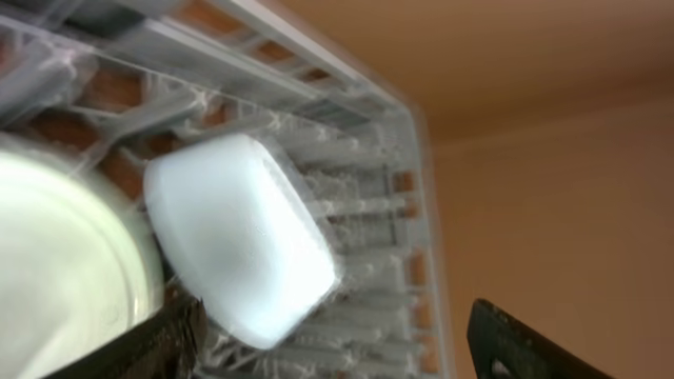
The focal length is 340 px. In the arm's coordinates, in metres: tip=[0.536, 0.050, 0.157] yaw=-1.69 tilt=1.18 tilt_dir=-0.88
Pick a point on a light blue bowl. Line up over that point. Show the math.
Light blue bowl: pixel (243, 253)
Where the gripper would land: (186, 308)
Gap right in the image ~ 0.017 m
Gap up in the image ~ 0.021 m
Image right, in the arm's axes = (cos(yaw), sin(yaw)) = (cos(-1.69), sin(-1.69)) = (-0.119, -0.993)
Image up, in the arm's axes = (-sin(yaw), cos(yaw)) = (0.993, -0.119)
Move = gap right * image right + gap up * image up = 0.017 * (-0.119, -0.993) + 0.021 * (0.993, -0.119) = (0.019, -0.019) m
Target = tip + move = (0.536, 0.050) + (0.019, -0.019) = (0.555, 0.031) m
Distance to move = sqrt(0.019**2 + (-0.019)**2) = 0.027 m
Already lined up (within 0.02 m)? 0.027 >= 0.02, so no
